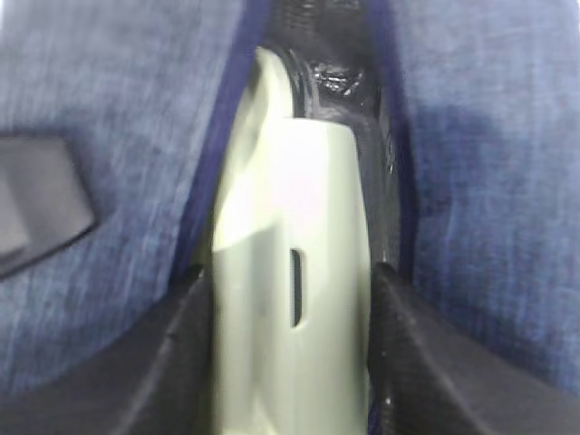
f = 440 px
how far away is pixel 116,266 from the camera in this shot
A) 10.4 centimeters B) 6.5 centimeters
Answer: A
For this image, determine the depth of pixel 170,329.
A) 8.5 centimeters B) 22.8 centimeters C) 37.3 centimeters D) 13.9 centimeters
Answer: A
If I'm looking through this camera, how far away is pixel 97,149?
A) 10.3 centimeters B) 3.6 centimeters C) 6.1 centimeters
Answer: A
